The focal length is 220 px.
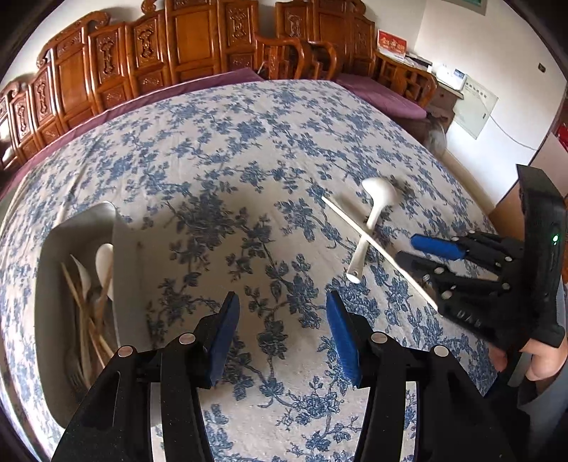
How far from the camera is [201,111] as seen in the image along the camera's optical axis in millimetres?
374

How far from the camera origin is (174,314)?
0.170 meters

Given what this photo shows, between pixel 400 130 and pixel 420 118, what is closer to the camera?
pixel 400 130

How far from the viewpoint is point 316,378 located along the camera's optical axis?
0.502 ft

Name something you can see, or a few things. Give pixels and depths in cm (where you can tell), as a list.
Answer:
- blue-flowered white cloth (220, 149): 29.7 cm
- white wall (497, 43)

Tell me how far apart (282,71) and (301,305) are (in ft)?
2.935

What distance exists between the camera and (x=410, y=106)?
81.0 cm

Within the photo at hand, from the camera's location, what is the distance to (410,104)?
32.78 inches

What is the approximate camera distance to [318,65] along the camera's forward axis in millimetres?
661

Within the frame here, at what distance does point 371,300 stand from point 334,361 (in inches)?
2.70

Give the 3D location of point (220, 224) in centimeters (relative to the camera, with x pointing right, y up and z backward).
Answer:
(-6.7, 1.8, -22.5)

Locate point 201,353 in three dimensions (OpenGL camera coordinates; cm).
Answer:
(-3.2, -4.3, -7.1)

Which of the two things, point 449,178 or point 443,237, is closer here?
point 443,237

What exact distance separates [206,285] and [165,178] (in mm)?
169

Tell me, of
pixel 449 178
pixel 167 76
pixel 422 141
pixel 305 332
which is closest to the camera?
pixel 305 332

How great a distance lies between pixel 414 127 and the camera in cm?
87.9

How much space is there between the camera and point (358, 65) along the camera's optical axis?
40.74 inches

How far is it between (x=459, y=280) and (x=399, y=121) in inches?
39.40
